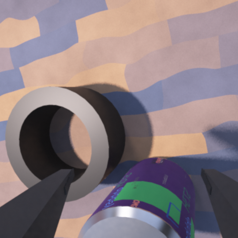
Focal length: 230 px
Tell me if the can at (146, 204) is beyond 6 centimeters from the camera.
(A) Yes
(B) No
(A) Yes
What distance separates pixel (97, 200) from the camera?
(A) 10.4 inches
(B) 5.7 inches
(A) 10.4 inches
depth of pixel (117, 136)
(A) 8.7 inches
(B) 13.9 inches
(A) 8.7 inches
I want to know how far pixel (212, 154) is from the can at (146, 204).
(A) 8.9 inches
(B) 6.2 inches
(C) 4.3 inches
(C) 4.3 inches
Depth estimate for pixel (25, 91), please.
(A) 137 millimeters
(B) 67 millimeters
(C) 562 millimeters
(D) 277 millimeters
(D) 277 millimeters
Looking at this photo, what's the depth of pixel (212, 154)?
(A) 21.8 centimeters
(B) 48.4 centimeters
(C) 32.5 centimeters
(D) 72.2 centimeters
(A) 21.8 centimeters
